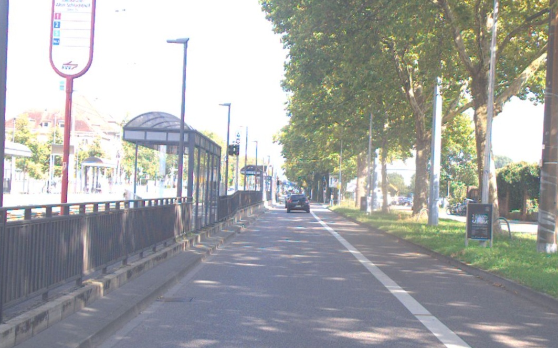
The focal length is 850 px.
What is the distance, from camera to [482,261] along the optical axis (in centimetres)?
1705

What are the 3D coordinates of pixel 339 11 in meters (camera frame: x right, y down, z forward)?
(2.23, -5.69, 31.16)

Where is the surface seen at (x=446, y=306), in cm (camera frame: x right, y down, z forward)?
(234, 177, 1178)

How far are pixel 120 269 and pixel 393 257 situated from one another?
9.54m

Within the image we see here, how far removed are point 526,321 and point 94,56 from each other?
20.3ft

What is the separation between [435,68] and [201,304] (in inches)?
953

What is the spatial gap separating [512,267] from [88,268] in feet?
28.3

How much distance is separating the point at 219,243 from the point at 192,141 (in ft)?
10.6

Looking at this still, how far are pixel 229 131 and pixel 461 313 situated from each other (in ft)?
83.7

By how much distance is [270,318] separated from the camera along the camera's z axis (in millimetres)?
10505

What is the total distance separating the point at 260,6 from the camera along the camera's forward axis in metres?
40.8

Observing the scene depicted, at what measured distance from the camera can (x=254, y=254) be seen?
69.5 ft

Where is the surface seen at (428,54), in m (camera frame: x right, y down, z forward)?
(6.28, -4.79, 35.56)

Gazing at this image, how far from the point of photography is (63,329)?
8452 mm

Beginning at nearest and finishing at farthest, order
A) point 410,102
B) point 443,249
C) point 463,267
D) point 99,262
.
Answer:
1. point 99,262
2. point 463,267
3. point 443,249
4. point 410,102

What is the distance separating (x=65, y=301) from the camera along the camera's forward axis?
912 centimetres

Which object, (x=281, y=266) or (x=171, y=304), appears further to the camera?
(x=281, y=266)

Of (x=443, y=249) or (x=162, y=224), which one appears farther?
(x=443, y=249)

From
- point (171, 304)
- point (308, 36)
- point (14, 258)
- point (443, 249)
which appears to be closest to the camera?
point (14, 258)

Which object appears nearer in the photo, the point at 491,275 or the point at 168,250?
the point at 491,275

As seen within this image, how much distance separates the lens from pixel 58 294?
9511 mm

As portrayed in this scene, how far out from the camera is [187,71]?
20834mm

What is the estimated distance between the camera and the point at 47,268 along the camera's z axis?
28.1 feet
